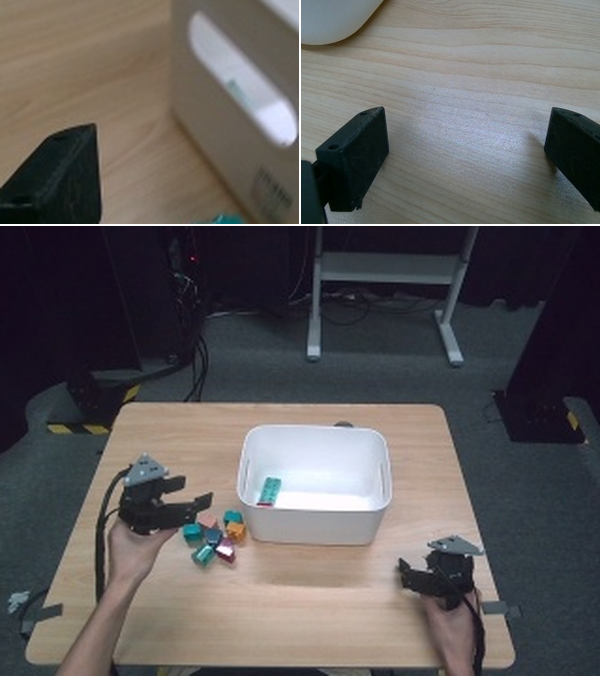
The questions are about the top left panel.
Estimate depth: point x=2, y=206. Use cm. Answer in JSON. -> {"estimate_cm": 6.8}
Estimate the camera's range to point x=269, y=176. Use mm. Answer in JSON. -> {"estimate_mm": 210}
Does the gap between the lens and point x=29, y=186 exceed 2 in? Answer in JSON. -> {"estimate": true}
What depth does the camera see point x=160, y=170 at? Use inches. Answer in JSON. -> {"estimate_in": 11.3}
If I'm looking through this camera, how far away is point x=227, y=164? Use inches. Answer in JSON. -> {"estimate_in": 10.0}
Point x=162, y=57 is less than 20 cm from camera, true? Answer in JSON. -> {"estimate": false}
